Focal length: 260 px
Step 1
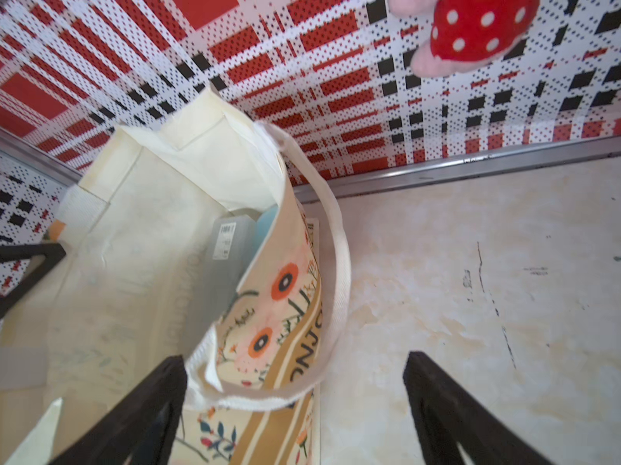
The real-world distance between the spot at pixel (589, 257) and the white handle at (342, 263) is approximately 29 cm.
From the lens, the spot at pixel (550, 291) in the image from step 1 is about 33 cm away.
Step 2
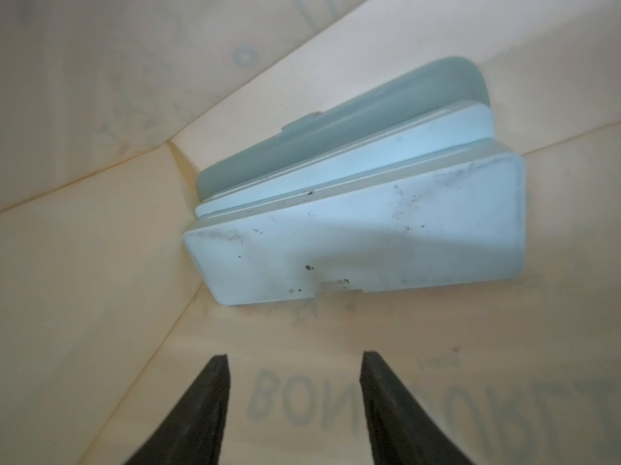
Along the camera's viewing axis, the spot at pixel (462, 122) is 12 cm out.
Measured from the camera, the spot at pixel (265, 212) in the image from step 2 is 18 cm away.
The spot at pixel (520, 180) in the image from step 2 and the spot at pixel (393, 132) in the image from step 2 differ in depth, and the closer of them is the spot at pixel (520, 180) in the image from step 2.
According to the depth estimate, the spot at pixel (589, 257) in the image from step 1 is 33 cm from the camera.
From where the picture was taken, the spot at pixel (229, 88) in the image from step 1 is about 38 cm away.
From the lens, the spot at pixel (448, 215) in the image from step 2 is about 13 cm away.
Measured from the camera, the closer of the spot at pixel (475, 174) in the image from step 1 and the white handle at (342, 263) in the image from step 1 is the white handle at (342, 263) in the image from step 1.
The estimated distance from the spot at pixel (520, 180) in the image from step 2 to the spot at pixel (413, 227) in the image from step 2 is 6 cm.
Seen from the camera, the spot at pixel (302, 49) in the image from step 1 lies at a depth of 33 cm.
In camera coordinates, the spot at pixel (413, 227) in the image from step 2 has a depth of 16 cm.
